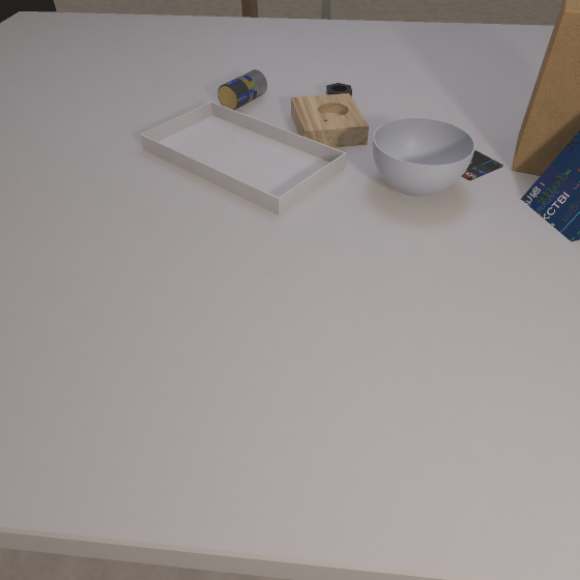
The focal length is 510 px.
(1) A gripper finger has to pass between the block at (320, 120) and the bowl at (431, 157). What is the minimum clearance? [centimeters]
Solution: 5.0 cm.
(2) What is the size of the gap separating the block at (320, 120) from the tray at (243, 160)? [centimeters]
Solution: 0.4 cm.
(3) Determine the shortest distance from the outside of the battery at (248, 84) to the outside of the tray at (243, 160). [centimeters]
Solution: 2.3 cm.
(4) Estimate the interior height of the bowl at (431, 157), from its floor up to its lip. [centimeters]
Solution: 4.7 cm.
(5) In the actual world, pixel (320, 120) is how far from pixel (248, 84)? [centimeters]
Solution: 12.7 cm.
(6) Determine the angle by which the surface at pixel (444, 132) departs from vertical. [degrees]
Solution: 6 degrees.
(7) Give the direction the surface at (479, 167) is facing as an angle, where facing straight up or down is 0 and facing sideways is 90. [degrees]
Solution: 0 degrees.
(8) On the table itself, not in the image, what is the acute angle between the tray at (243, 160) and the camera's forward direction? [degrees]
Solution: 50 degrees.
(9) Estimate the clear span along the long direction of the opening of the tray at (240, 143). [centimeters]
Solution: 19.8 cm.
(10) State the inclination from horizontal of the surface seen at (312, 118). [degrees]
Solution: 0 degrees.
